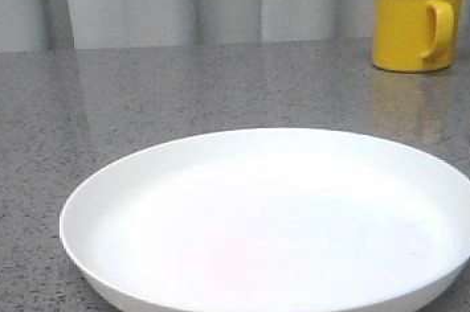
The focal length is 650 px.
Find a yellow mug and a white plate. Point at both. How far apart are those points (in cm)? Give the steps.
Yellow mug: at (420, 19), depth ≈ 51.9 cm
White plate: at (274, 228), depth ≈ 30.7 cm
Offset across the image ≈ 21.8 cm
Depth offset = 51.9 - 30.7 = 21.2 cm
Distance = √(offset across the image² + depth offset²) = √(21.8² + 21.2²) = 30.4 cm
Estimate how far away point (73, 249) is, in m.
0.265
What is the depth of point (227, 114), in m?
0.479
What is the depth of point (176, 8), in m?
0.669
